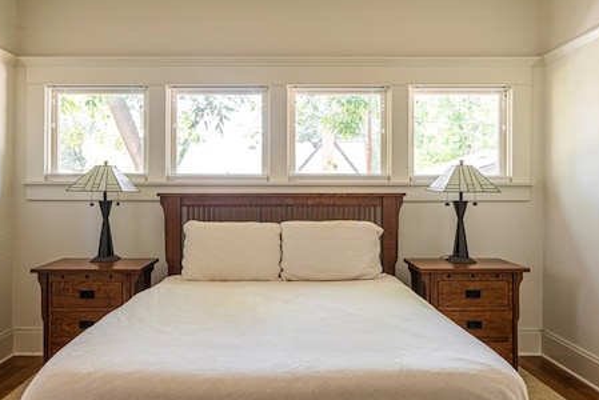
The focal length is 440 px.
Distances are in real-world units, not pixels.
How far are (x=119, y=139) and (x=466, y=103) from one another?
276 cm

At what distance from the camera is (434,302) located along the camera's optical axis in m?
2.94

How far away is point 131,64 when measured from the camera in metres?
3.32

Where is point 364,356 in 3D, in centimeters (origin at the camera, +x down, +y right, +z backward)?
(55, 23, -153)

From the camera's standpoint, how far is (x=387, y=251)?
130 inches

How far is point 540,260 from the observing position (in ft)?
11.5

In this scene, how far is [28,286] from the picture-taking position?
3.28 metres

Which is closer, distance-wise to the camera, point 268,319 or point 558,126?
point 268,319

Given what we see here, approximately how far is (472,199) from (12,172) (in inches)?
141

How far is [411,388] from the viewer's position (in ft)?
4.56

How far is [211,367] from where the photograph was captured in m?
1.43

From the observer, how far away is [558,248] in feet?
10.9

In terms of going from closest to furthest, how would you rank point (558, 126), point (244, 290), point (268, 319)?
point (268, 319) < point (244, 290) < point (558, 126)

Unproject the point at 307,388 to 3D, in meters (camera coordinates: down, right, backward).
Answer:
(0.60, 0.02, -1.37)

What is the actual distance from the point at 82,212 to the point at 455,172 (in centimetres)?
281

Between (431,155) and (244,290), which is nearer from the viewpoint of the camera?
(244,290)

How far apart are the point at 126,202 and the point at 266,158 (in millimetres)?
1144

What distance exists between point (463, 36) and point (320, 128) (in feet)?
4.28

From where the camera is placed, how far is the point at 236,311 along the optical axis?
6.95 feet

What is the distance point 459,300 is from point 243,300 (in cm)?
151

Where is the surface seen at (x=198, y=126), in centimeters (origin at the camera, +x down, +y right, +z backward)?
(-58, -80, -341)

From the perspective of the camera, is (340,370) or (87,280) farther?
(87,280)

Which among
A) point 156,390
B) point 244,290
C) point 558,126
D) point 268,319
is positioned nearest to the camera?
point 156,390
